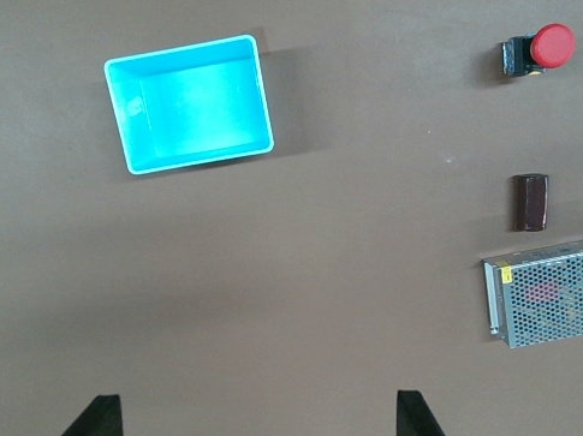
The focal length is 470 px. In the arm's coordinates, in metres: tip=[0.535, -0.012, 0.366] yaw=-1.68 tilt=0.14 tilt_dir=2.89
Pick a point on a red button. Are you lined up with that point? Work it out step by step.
Red button: pixel (553, 47)
Where the gripper would land: (288, 207)
Offset right in the picture: about 0.249 m
Offset up in the picture: about 0.158 m
Picture right, in the arm's axes = (cos(yaw), sin(yaw)) = (cos(-1.68), sin(-1.68)) = (-0.109, -0.994)
Picture up, in the arm's axes = (-sin(yaw), cos(yaw)) = (0.994, -0.109)
Move = offset right * picture right + offset up * picture up = 0.249 * (-0.109, -0.994) + 0.158 * (0.994, -0.109) = (0.130, -0.265) m
Target = tip + move = (0.535, -0.012) + (0.130, -0.265) = (0.665, -0.277) m
Length of the move = sqrt(0.130^2 + (-0.265)^2) = 0.295 m
Lined up (within 0.02 m)? 0.295 >= 0.02, so no
